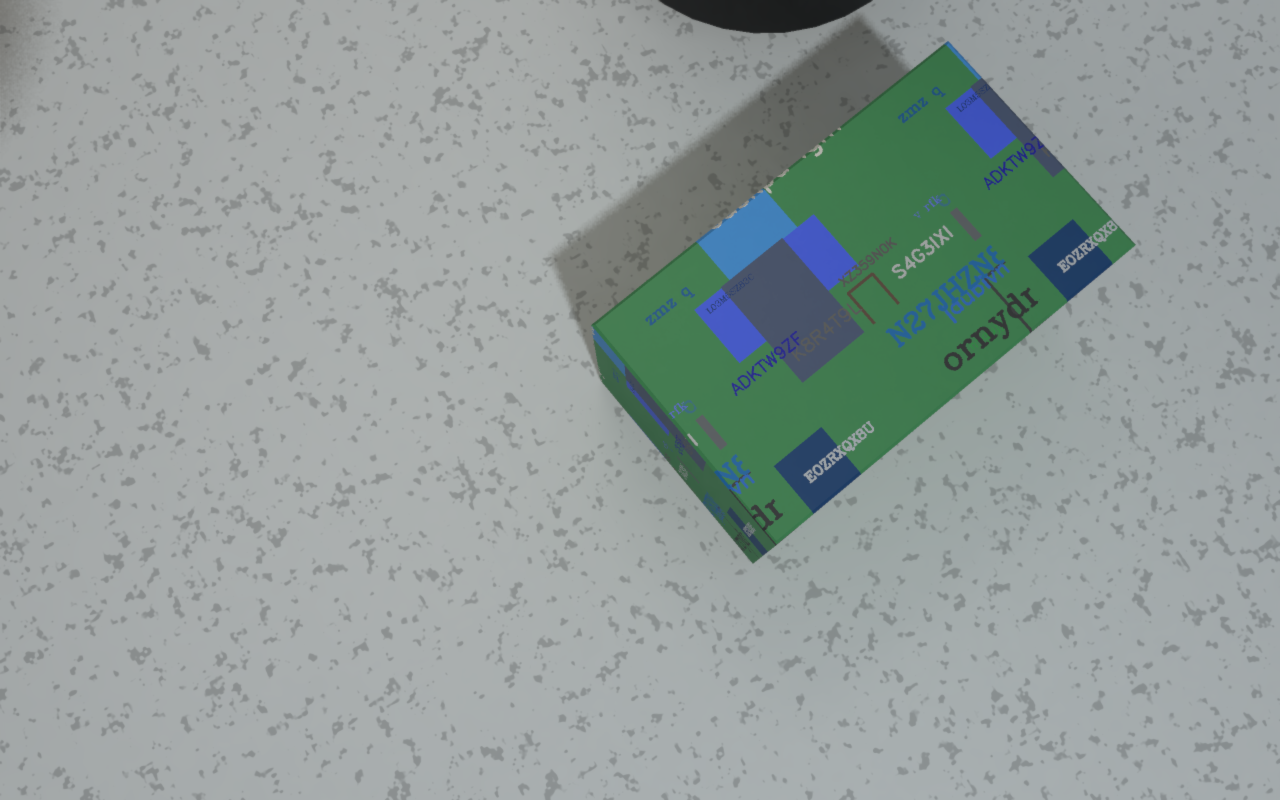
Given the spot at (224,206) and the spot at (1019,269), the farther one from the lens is the spot at (224,206).
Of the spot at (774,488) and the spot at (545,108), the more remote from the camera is the spot at (545,108).
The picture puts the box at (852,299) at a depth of 13.4 in.
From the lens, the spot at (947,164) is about 13.6 in away.
